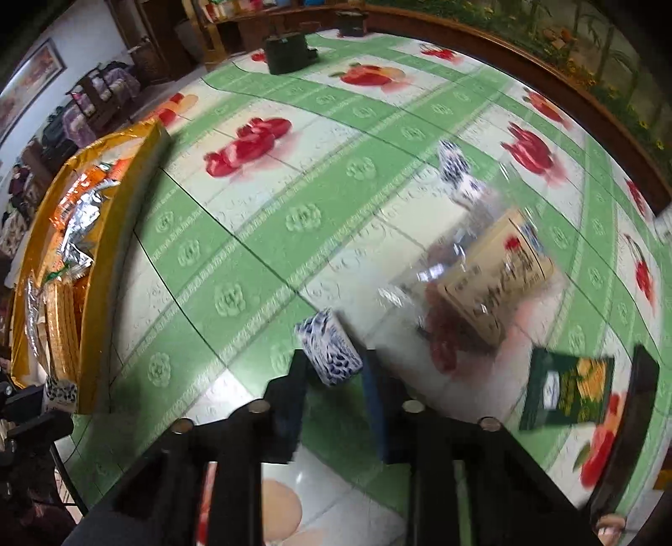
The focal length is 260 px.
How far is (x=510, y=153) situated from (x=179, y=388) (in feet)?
1.07

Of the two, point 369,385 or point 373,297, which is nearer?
point 369,385

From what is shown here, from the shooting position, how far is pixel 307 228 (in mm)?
157

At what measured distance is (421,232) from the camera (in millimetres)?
151

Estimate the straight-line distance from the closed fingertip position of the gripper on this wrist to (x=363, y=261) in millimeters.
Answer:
58

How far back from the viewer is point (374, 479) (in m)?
0.11

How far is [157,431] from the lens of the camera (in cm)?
11.9

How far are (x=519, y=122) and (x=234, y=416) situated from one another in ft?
1.21

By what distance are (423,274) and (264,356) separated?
100 mm

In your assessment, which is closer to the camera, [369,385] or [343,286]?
[369,385]

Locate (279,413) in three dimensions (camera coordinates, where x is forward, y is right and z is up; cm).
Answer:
(7.6, -1.7, -4.1)

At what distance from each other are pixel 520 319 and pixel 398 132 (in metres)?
0.17

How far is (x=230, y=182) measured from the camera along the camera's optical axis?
0.589ft

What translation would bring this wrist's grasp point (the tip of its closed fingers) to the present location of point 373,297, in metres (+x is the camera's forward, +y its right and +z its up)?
(0.010, 0.021, 0.032)

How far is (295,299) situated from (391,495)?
0.12 metres

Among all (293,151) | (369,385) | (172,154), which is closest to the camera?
(369,385)

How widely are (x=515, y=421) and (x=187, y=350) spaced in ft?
0.66

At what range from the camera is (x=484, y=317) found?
102 millimetres

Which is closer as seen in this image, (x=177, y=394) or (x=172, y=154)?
(x=177, y=394)

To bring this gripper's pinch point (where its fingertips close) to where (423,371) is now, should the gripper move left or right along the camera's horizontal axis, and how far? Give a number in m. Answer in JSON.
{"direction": "right", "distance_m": 0.046}

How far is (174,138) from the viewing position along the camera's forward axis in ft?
0.73

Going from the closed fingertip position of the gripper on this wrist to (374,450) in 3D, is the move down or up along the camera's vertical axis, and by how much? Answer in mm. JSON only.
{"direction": "down", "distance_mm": 45}

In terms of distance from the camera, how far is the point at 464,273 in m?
0.11

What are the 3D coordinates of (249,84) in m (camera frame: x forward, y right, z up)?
(0.250, -0.109, 0.273)

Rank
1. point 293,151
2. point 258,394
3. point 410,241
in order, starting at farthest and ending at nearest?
point 293,151 → point 410,241 → point 258,394

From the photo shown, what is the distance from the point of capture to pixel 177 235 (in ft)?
0.55

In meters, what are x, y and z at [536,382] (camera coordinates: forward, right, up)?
(0.109, 0.121, -0.055)
